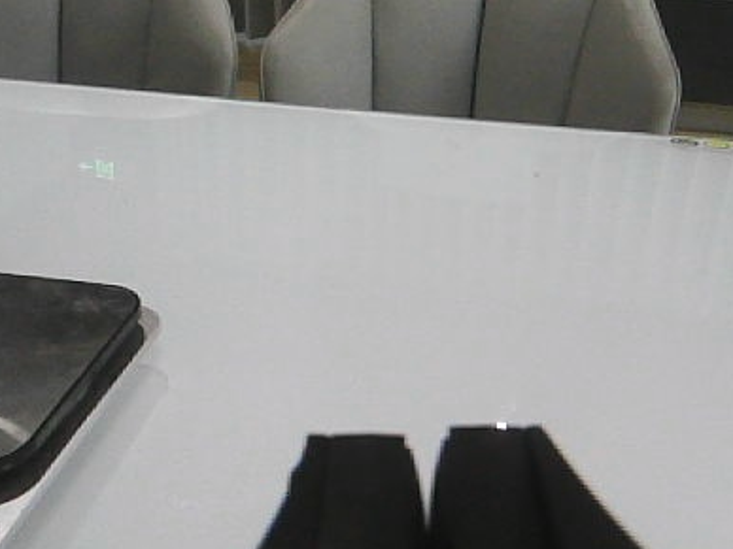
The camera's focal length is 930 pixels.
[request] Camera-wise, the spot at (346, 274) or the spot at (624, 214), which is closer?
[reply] spot at (346, 274)
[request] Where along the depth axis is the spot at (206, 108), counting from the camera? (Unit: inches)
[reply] 34.2
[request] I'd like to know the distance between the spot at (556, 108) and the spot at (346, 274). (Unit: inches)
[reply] 24.3
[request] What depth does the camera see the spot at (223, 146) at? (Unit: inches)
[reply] 30.8
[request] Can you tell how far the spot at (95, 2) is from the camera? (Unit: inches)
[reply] 46.6
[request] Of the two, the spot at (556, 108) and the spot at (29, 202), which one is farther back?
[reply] spot at (556, 108)
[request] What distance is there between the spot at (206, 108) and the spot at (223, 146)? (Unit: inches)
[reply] 4.1
